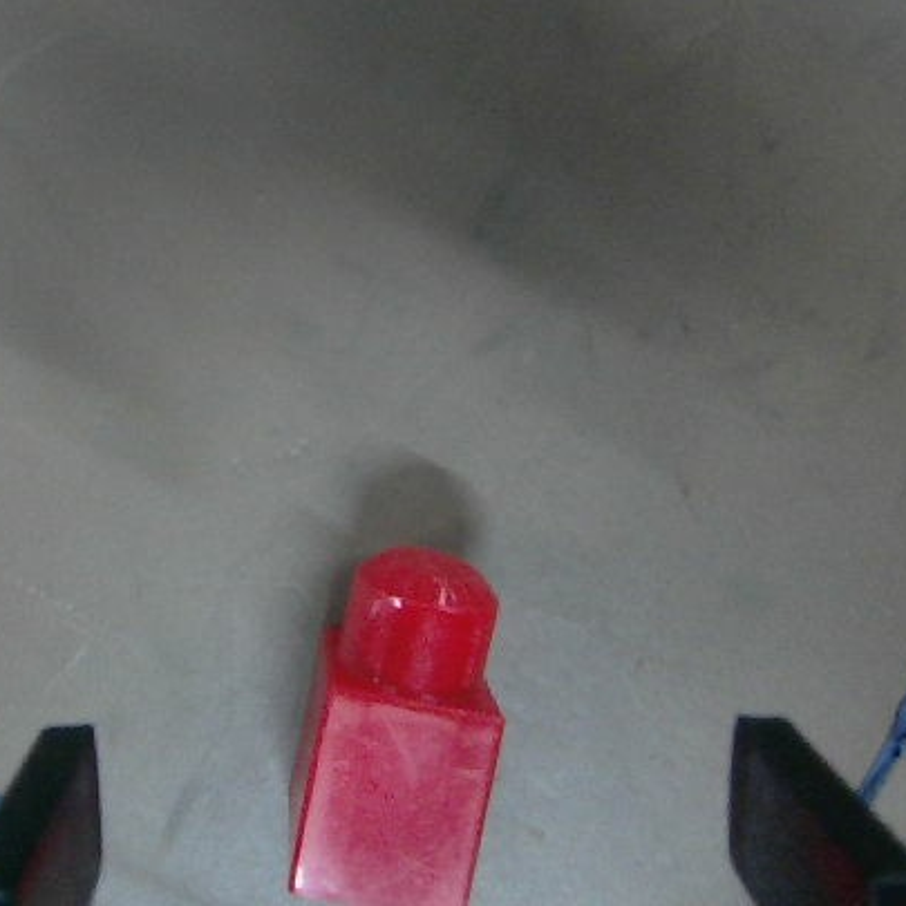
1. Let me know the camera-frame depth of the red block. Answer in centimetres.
Around 17.4 centimetres
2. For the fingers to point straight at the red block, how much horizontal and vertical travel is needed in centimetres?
Left by 0.1 centimetres, down by 1.2 centimetres
